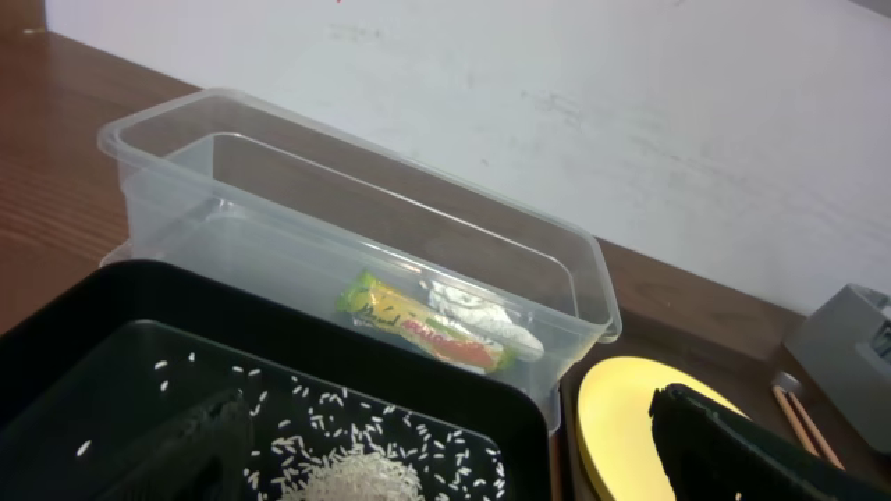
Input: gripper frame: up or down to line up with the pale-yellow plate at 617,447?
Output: Move down.
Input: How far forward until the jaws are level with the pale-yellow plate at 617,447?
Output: Roughly 15.5 cm.
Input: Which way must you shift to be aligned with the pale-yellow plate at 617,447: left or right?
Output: That's right.
